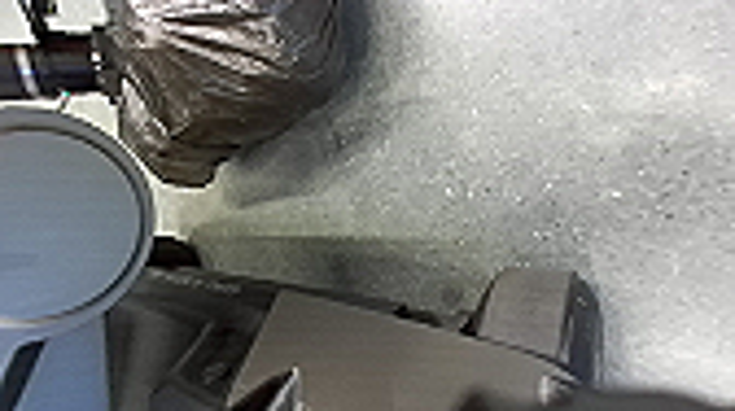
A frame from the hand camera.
Locate the bag with one point. (234, 76)
